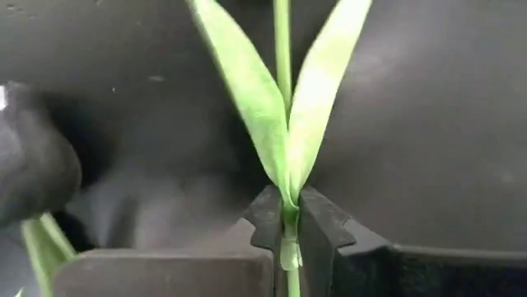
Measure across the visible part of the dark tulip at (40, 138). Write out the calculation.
True size ~ 4.3 cm
Opposite edges: (40, 96), (40, 213)
Apparent size = 213 - 96 = 117 px
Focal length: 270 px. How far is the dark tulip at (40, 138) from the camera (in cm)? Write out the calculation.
Distance = focal length * true size / apparent size = 270 * 4.3 / 117 = 9.9 cm
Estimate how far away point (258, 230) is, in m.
0.067
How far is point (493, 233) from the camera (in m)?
0.136
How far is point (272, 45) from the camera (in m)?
0.111
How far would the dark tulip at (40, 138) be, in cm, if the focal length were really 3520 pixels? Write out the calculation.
Distance = focal length * true size / apparent size = 3520 * 4.3 / 117 = 129.4 cm
